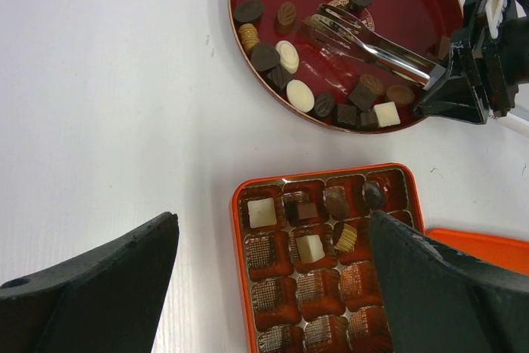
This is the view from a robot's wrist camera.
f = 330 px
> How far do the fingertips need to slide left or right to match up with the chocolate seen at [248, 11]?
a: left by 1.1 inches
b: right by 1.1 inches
a
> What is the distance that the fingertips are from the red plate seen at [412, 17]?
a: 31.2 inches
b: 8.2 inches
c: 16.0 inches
c
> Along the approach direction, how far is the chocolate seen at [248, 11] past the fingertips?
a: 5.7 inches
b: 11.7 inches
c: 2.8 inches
b
